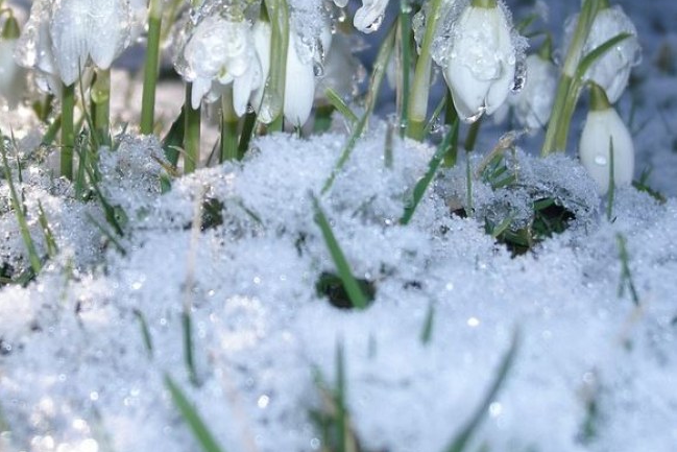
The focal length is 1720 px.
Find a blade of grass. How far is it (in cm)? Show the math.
Location: (339, 259)
Edges: (311, 194), (362, 308)
Apparent span = sqrt((362 - 311)^2 + (308 - 194)^2) = 125 px
Actual span ≈ 2.1 cm
Distance from the camera = focal length * actual span / apparent span = 1720 * 2.1 / 125 = 28.9 cm
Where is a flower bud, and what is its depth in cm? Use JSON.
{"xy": [481, 54], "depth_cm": 31.9}
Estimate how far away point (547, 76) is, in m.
0.39
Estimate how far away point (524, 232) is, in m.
0.33
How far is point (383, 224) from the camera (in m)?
0.31
